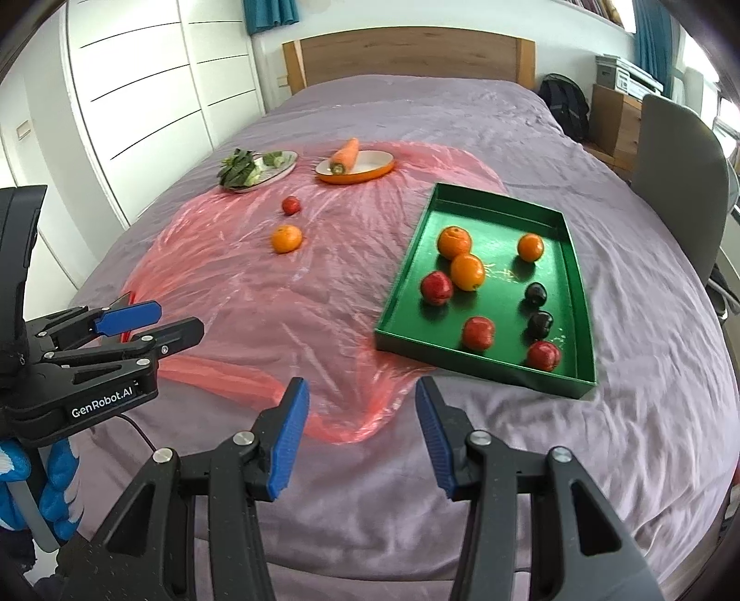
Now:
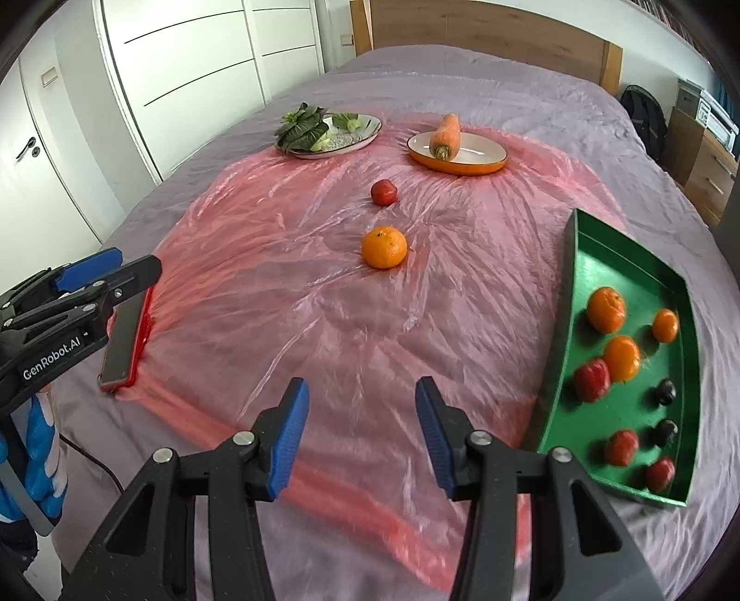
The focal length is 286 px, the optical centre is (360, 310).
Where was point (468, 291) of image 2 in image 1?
[339, 253]
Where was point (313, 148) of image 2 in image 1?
[246, 183]
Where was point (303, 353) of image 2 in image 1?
[232, 306]
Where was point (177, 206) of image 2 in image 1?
[147, 239]
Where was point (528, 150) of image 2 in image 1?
[416, 152]
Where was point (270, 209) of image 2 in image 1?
[214, 229]
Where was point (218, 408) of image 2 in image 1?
hidden
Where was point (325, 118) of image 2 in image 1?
[255, 159]
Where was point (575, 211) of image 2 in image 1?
[437, 185]
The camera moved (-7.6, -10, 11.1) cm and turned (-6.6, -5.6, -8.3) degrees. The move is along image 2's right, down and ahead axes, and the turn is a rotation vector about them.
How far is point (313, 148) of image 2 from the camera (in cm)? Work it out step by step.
Match in image 1: (246, 183)
Lens distortion: too large to triangulate
Estimated depth ≈ 44.9 cm
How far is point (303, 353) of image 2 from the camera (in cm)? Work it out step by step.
Match in image 1: (232, 306)
Lens distortion: too large to triangulate
Estimated depth ≈ 23.1 cm
